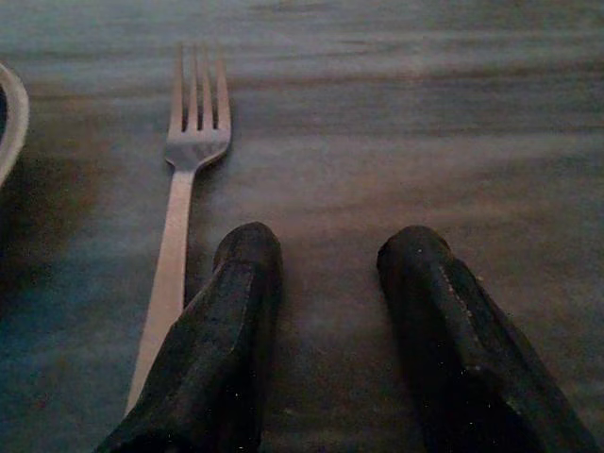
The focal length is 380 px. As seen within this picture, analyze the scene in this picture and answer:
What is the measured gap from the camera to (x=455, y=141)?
13.3cm

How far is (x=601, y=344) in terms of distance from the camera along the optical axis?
8.6 cm

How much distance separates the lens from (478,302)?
0.235 feet

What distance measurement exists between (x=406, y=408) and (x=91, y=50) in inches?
7.99

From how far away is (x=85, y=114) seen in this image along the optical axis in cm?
15.0

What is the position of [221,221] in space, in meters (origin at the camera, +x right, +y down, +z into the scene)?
(-0.024, 0.000, 0.115)

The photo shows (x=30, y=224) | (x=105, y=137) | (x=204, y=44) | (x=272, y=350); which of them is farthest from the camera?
(x=204, y=44)

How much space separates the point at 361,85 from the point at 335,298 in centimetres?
9.8

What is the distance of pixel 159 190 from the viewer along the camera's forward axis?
123mm

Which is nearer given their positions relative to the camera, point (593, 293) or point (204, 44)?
point (593, 293)

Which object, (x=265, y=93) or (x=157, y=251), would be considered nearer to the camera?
(x=157, y=251)

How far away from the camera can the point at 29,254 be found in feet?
0.355

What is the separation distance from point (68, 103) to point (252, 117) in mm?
78

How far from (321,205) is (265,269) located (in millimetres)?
37

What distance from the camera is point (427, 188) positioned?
120 millimetres

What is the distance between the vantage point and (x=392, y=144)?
0.134m

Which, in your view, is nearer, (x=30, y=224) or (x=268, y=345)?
(x=268, y=345)

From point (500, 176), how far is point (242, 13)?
0.157 meters

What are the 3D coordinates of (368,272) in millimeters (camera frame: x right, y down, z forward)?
(18, 13, 102)

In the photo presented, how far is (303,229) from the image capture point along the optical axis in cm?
11.2

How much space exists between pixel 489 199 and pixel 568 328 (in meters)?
0.042

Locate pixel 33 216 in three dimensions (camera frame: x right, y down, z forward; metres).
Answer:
(-0.083, -0.002, 0.117)

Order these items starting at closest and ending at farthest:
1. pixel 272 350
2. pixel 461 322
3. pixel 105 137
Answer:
pixel 461 322
pixel 272 350
pixel 105 137
